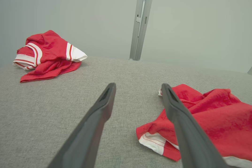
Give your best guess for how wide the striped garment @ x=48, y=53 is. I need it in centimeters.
15.3 centimetres
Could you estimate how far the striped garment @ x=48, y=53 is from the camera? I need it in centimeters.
29.4 centimetres
